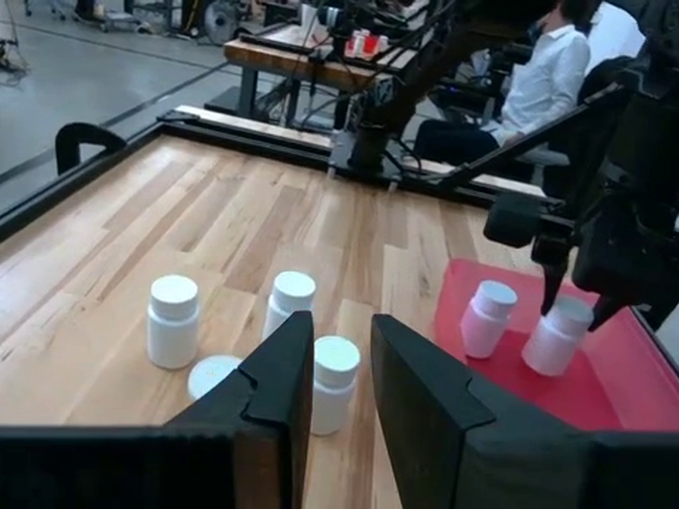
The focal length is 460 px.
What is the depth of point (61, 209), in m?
0.550
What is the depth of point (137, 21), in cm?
503.7
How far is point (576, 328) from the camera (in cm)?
40.3
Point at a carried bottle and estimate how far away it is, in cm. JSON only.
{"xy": [292, 297], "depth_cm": 37.8}
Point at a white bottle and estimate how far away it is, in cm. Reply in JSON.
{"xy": [335, 368], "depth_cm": 31.7}
